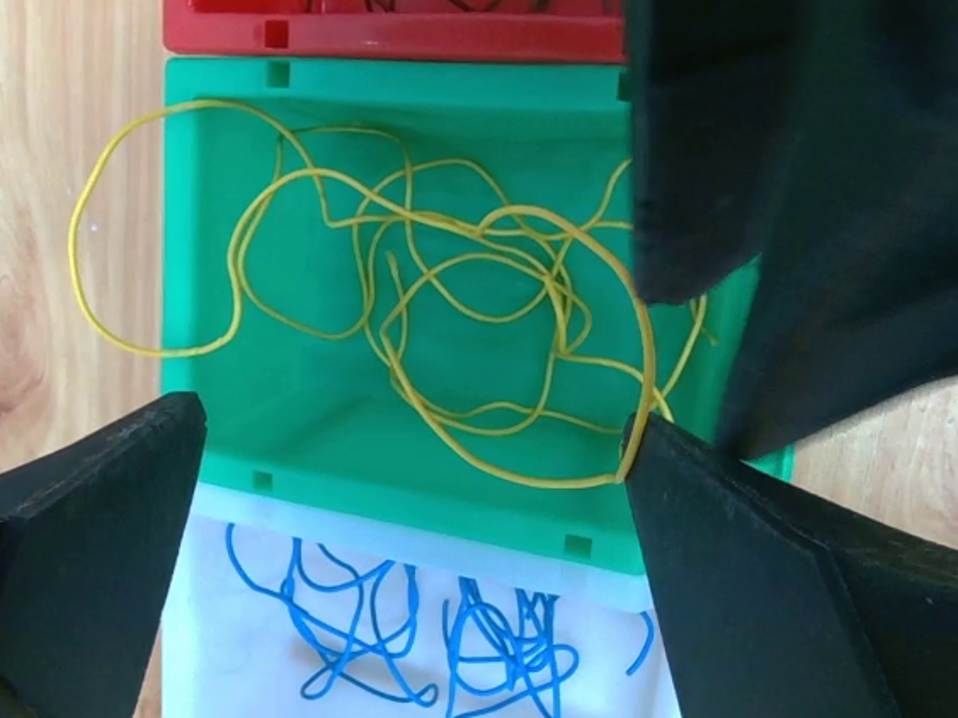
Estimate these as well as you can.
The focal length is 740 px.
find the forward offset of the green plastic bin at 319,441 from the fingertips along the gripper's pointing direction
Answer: approximately 3.7 centimeters
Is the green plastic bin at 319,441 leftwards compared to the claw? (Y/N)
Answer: Y
